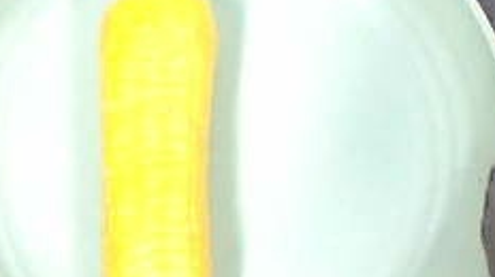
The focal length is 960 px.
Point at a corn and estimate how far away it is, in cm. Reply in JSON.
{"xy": [158, 41], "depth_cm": 31.3}
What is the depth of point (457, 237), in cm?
31.7
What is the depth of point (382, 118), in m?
0.338
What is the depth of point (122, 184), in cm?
30.2
